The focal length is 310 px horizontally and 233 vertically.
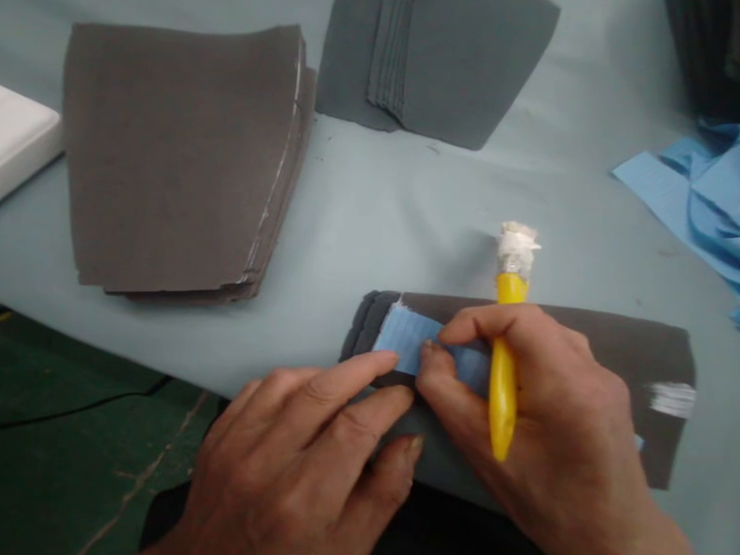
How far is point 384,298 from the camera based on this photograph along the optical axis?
0.648ft

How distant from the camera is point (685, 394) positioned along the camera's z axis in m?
0.219

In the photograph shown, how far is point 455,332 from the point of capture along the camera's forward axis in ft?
0.507

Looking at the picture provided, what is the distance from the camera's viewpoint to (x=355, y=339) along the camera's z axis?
0.634ft

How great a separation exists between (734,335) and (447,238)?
237 millimetres

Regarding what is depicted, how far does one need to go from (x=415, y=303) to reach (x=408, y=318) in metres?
0.015

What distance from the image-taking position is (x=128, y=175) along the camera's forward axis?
152 mm

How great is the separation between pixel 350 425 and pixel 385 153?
0.730 ft

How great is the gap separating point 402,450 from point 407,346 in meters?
0.066

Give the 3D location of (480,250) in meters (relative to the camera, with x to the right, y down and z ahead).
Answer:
(0.078, -0.026, 0.226)

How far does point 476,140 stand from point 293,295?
209mm

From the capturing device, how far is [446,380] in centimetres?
15.7

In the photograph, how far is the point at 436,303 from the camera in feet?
0.660

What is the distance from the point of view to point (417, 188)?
221 millimetres

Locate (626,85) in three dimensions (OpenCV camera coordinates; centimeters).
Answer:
(23.0, -23.0, 28.4)

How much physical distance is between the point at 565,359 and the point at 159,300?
19.5 cm

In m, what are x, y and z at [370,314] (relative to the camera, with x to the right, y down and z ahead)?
(0.000, 0.030, 0.195)

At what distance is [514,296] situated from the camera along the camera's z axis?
17.1 cm
